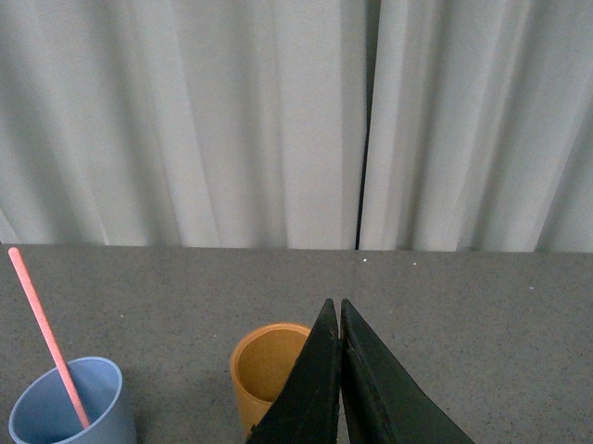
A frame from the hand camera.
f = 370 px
From the camera's point of view, is the spot at pixel (428, 31) or the spot at pixel (552, 203) farther away?
A. the spot at pixel (552, 203)
B. the spot at pixel (428, 31)

A.

Tell me the distance between the camera and the spot at pixel (560, 212).
A. 47.4 in
B. 24.9 in

B.

depth of the spot at pixel (129, 156)
A. 52.1 in
B. 10.9 in
C. 23.8 in

C.

How far away does the spot at pixel (416, 89) sit from the point where this was shot?
A. 12.9 in
B. 8.1 in
C. 20.7 in

C.

I'd like the distance from the camera to the spot at pixel (225, 15).
A. 27.3 in
B. 13.3 in
C. 9.3 in
D. 19.0 in

D.

Please estimate how far the spot at pixel (129, 156) lies from the spot at pixel (192, 323).
A. 11.7 in
B. 6.1 in

A.

Looking at this photo, what's the depth of the spot at pixel (192, 323)?
A. 85.2 in
B. 41.2 in
C. 19.9 in
D. 176.4 in

C.

